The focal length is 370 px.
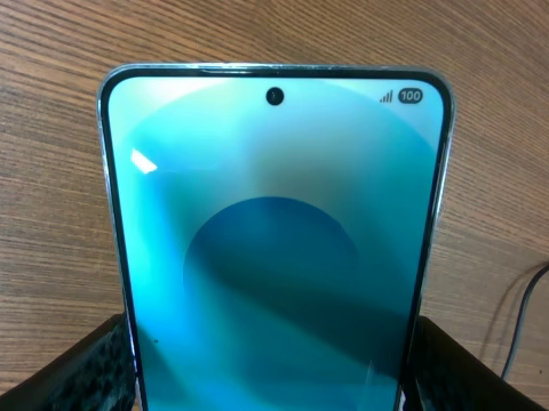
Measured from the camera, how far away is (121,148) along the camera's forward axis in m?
0.080

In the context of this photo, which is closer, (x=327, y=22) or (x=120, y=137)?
(x=120, y=137)

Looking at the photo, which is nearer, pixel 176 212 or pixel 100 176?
pixel 176 212

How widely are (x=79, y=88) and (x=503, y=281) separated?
305 mm

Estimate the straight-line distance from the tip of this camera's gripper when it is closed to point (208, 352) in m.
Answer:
0.015

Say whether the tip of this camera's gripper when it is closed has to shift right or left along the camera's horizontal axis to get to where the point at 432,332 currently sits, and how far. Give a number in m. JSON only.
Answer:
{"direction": "right", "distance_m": 0.037}

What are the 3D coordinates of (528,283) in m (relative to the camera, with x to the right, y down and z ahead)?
(0.203, 0.063, 0.297)

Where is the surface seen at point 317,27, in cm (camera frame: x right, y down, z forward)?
(2.0, -8.3, 17.4)

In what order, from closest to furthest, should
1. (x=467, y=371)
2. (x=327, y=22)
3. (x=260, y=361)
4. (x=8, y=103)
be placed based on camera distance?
(x=467, y=371)
(x=260, y=361)
(x=8, y=103)
(x=327, y=22)

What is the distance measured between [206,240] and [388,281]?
4.3 cm

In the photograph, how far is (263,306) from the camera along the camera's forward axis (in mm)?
89

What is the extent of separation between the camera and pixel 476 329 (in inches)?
11.21

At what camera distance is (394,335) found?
92mm

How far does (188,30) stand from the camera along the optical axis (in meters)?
0.152

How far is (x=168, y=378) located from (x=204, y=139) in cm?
6.2

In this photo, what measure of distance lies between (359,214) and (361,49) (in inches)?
5.22

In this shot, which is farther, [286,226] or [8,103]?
[8,103]

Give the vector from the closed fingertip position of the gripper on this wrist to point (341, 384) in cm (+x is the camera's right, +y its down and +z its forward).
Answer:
(2.0, 1.4, 0.4)

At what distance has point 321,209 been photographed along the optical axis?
0.082m

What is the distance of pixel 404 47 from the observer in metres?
0.195

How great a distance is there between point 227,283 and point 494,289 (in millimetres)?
267

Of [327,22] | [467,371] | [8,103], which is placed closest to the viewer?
[467,371]

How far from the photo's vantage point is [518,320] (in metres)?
0.299

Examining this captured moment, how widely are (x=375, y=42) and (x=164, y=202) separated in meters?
0.154

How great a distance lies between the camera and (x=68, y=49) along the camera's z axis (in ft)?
0.452

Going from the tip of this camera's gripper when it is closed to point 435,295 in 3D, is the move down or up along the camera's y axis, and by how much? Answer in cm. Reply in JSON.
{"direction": "down", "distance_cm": 2.8}

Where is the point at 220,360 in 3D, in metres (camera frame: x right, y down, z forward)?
(-0.014, 0.039, 0.094)
